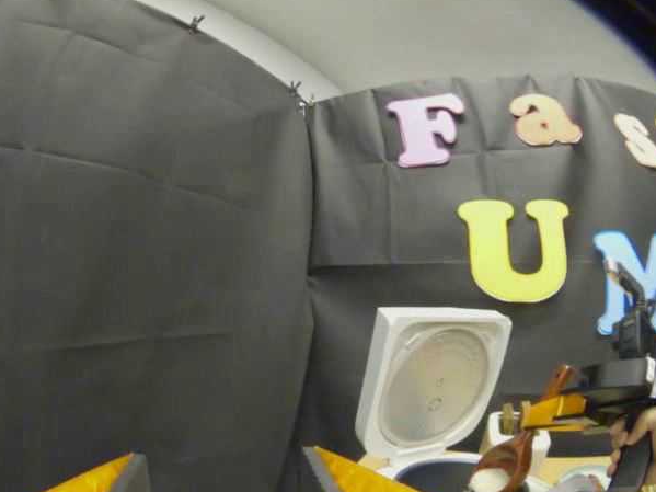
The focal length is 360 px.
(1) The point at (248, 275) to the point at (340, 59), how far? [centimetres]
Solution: 276.2 centimeters.
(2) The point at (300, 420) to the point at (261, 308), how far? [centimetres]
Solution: 52.1 centimeters.
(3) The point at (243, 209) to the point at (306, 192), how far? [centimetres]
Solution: 39.1 centimeters.
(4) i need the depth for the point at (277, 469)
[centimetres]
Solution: 98.2 centimeters.
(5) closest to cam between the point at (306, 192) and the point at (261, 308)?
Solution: The point at (261, 308).
